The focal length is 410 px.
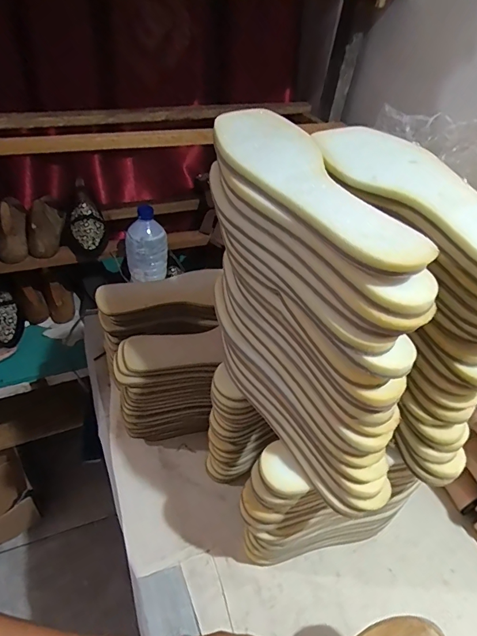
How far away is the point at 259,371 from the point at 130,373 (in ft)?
0.615

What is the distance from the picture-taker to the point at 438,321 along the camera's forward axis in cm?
32.8

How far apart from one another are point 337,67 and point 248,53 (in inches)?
8.30

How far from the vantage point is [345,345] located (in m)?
0.276

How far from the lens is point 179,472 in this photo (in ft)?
1.936

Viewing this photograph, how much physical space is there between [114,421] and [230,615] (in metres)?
0.306

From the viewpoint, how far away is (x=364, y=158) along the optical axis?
0.358 m

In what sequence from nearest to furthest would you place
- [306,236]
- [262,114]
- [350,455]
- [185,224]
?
[306,236], [350,455], [262,114], [185,224]

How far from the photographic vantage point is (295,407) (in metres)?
0.363

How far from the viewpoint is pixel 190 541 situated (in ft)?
1.729

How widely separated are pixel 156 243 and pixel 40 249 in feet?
0.751

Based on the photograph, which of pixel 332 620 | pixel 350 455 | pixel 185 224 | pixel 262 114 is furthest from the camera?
pixel 185 224

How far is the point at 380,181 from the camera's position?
0.337 metres

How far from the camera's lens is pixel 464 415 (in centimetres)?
34.7

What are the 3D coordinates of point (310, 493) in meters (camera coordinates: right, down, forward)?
(0.067, 0.163, 0.378)

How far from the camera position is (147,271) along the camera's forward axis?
0.866m

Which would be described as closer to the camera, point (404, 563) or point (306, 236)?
point (306, 236)

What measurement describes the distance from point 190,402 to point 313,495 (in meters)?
0.239

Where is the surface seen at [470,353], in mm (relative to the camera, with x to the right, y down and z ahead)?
(181, 28, 318)

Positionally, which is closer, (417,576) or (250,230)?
(250,230)

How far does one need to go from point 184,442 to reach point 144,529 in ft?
0.441

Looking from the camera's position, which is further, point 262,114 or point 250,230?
point 262,114

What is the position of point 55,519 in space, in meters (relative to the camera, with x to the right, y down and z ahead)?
(-0.523, 0.573, 1.162)
